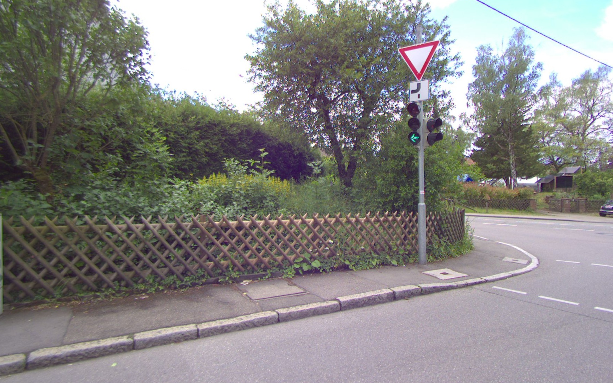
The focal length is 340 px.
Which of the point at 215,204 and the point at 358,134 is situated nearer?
the point at 215,204

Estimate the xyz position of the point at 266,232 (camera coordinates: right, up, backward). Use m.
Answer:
(-0.76, -0.74, -6.40)

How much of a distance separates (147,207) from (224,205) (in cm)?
141

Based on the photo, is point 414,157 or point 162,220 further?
point 414,157

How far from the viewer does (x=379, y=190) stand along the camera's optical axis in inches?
330

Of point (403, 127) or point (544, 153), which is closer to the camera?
point (403, 127)

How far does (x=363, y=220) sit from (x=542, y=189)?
3806cm

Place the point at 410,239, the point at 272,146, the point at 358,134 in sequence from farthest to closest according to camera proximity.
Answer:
1. the point at 272,146
2. the point at 358,134
3. the point at 410,239

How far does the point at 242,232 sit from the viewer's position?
6.35m

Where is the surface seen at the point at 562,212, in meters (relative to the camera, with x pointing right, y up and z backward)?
(20.14, -1.59, -27.22)

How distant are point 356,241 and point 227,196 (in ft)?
8.88

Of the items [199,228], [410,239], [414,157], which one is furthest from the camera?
[414,157]

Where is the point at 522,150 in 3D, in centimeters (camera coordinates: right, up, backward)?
(2364, 433, -3782)

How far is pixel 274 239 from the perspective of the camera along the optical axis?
6.47 meters

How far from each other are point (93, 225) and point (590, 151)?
1913 inches

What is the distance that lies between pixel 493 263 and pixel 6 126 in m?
10.3

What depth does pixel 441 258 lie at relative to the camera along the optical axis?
25.0 ft

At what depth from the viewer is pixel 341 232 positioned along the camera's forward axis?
6622 millimetres

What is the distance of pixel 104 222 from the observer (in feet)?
14.8

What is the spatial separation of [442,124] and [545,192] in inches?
828

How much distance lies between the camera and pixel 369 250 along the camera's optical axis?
22.5 feet

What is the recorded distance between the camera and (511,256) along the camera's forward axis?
27.6 feet

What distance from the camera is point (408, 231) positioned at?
7.25m
